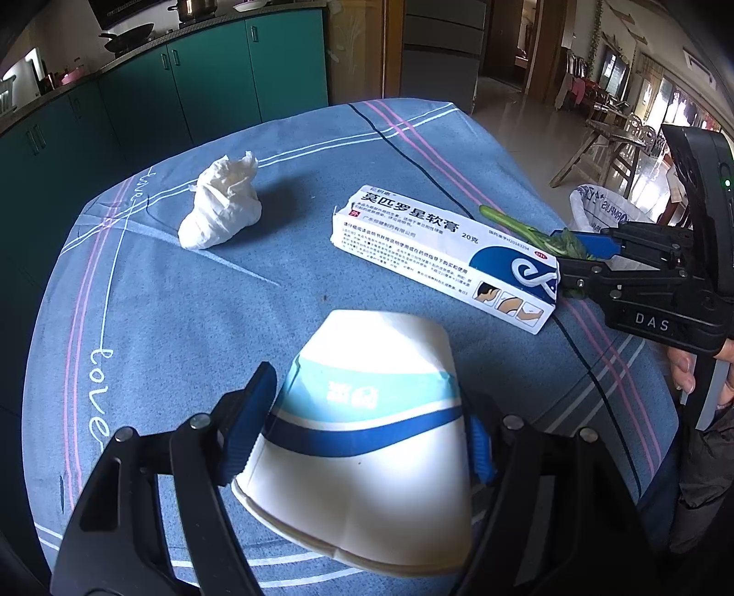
(1) is the camera less than 0.06 m away from pixel [516, 387]
Yes or no?
Solution: no
(2) Compute the depth of pixel [293, 403] in camera coordinates. Report lengths in meters.
Solution: Close to 0.094 m.
(3) What distance separates pixel [340, 496] from the camera? Report lengths in meters.
Solution: Depth: 0.070 m.
(4) Between pixel [517, 436] and pixel [276, 130], which is nearer the lens?
Solution: The nearer one is pixel [517, 436].
